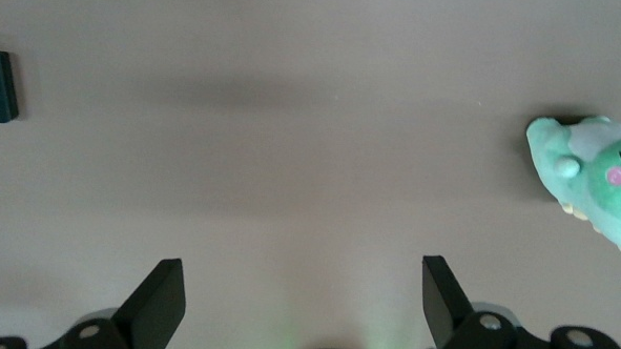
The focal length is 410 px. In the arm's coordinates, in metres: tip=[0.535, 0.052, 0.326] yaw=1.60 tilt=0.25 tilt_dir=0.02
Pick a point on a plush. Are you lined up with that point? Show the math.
Plush: pixel (602, 166)
Going straight down, the gripper lands at: (318, 65)
Gap right in the picture ≈ 0.272 m
Gap up in the picture ≈ -0.070 m
Picture right, in the arm's axes = (cos(yaw), sin(yaw)) = (cos(1.60), sin(1.60)) = (-0.029, 1.000)
Picture up, in the arm's axes = (-sin(yaw), cos(yaw)) = (-1.000, -0.029)
Move = gap right · picture right + gap up · picture up = 0.272 · (-0.029, 1.000) + (-0.070) · (-1.000, -0.029) = (0.062, 0.274) m
Goal = tip + move = (0.535, 0.052) + (0.062, 0.274) = (0.597, 0.326) m
Length of the move = √(0.062² + 0.274²) = 0.281 m
Lined up (within 0.02 m)? 0.281 ≥ 0.02, so no
